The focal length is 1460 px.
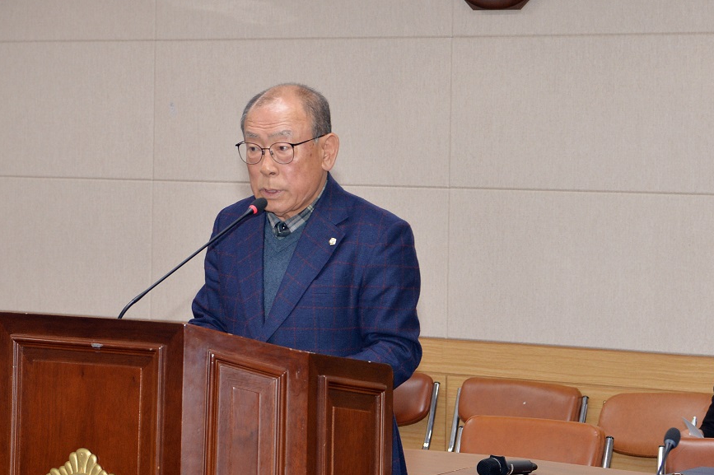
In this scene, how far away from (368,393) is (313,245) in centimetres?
67

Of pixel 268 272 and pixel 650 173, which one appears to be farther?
pixel 650 173

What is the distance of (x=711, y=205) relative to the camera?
596 centimetres

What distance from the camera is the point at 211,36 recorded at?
6827 mm

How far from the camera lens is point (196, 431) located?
2.44m

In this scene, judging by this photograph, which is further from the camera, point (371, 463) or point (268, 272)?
point (268, 272)

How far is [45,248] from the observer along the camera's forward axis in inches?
285

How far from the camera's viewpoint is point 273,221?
3.36 metres

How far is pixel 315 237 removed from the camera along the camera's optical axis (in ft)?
10.6

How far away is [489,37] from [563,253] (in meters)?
0.99

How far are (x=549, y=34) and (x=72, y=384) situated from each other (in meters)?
4.08

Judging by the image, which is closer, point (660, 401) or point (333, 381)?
point (333, 381)

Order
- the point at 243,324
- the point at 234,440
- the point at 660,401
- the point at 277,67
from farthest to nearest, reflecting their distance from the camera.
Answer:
the point at 277,67 → the point at 660,401 → the point at 243,324 → the point at 234,440

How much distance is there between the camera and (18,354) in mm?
2537

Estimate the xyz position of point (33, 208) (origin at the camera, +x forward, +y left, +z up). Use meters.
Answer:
(7.26, 1.62, 0.14)

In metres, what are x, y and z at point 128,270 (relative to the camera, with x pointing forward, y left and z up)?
(7.03, 1.11, -0.16)

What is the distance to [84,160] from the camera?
7.14 meters

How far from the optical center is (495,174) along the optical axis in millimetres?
6328

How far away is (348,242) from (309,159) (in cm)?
21

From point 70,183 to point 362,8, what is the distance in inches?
69.3

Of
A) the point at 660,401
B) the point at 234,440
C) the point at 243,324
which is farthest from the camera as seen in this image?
the point at 660,401

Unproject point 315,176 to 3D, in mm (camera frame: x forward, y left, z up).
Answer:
(3275, 93, 137)

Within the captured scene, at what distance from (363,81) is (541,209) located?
995 millimetres
